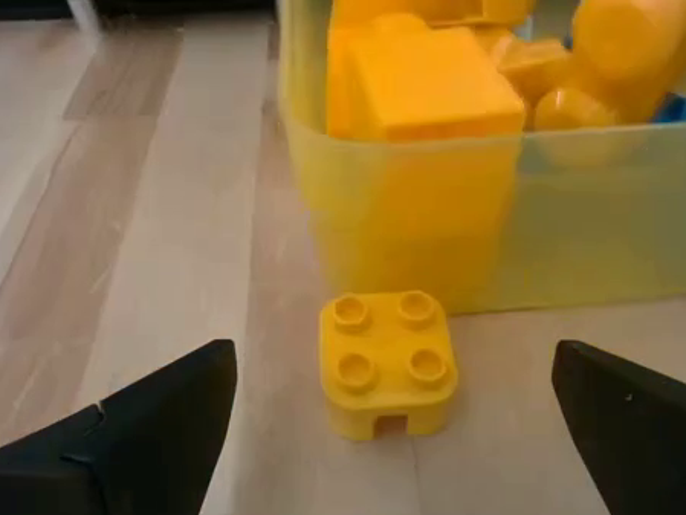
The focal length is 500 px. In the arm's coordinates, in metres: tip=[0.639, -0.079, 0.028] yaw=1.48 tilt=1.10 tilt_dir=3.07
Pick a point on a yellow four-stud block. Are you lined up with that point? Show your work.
Yellow four-stud block: at (387, 364)
Where the gripper would land if it went straight down: (401, 378)
Gap right in the image ≈ -0.002 m
Gap up in the image ≈ 0.004 m
Image right, in the arm's axes = (cos(yaw), sin(yaw)) = (cos(1.48), sin(1.48)) = (0.091, 0.996)
Image up, in the arm's axes = (-sin(yaw), cos(yaw)) = (-0.996, 0.091)
Move = gap right × image right + gap up × image up = -0.002 × (0.091, 0.996) + 0.004 × (-0.996, 0.091) = (-0.004, -0.002) m
Goal = tip + move = (0.639, -0.079) + (-0.004, -0.002) = (0.635, -0.081) m
Distance to move = √((-0.004)² + (-0.002)²) = 0.004 m
Lined up (within 0.02 m)? 0.004 < 0.02, so yes
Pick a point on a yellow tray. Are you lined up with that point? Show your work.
Yellow tray: at (598, 216)
Where the gripper would land if it went straight down: (401, 378)
Gap right in the image ≈ 0.049 m
Gap up in the image ≈ 0.031 m
Image right, in the arm's axes = (cos(yaw), sin(yaw)) = (cos(1.48), sin(1.48)) = (0.091, 0.996)
Image up, in the arm's axes = (-sin(yaw), cos(yaw)) = (-0.996, 0.091)
Move = gap right × image right + gap up × image up = 0.049 × (0.091, 0.996) + 0.031 × (-0.996, 0.091) = (-0.026, 0.052) m
Goal = tip + move = (0.639, -0.079) + (-0.026, 0.052) = (0.613, -0.027) m
Distance to move = √((-0.026)² + 0.052²) = 0.058 m
Lined up (within 0.02 m)? 0.058 ≥ 0.02, so no
